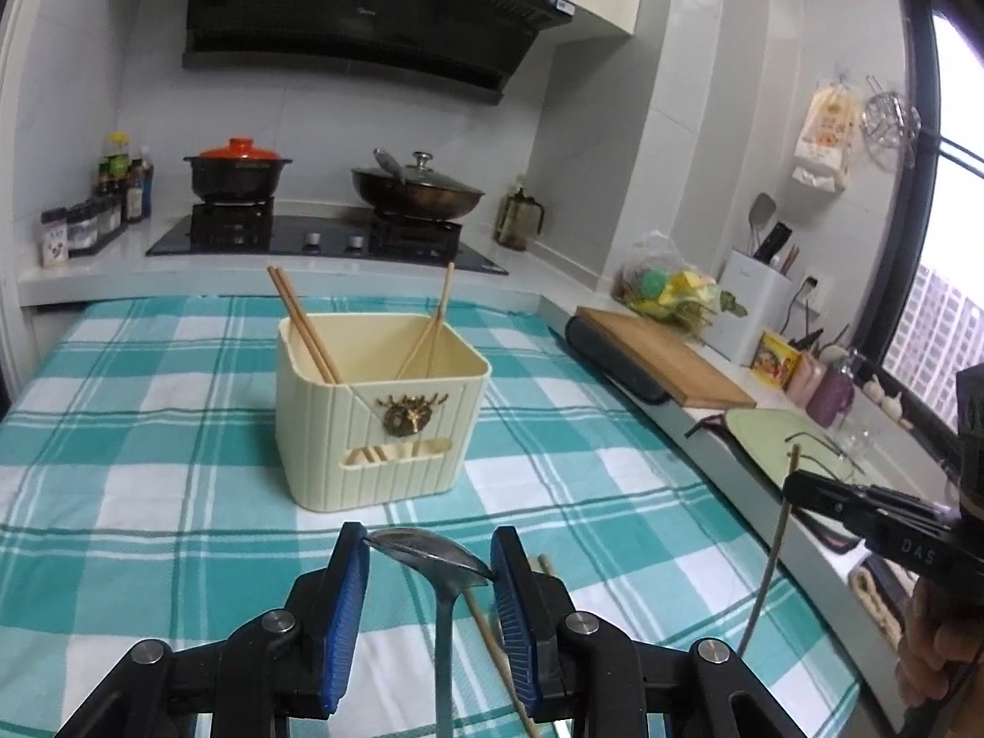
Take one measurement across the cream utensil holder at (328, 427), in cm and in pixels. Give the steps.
True size ≈ 17.6 cm
Opposite edges: (383, 313), (383, 502)
Size in the image = 502 − 313 = 189 px
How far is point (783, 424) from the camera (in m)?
0.550
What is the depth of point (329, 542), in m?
0.332
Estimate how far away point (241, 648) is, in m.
0.066
